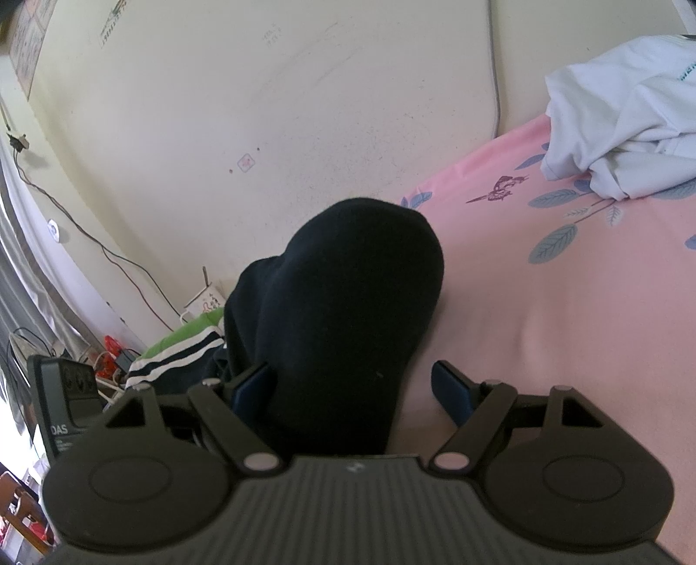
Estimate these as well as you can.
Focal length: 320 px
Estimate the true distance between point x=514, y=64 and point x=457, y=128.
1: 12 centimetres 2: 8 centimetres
1
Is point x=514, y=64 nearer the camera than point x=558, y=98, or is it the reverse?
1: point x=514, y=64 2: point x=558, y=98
2
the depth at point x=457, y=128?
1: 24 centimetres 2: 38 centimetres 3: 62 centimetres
2
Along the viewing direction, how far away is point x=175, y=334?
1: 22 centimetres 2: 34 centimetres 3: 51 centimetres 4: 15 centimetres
3
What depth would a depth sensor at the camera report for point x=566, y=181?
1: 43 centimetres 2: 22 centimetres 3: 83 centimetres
2
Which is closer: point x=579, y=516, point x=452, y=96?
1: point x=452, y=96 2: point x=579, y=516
2
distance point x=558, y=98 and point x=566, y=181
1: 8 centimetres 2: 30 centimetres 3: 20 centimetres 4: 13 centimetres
1
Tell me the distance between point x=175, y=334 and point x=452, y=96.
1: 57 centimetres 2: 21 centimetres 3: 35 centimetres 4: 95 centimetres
1
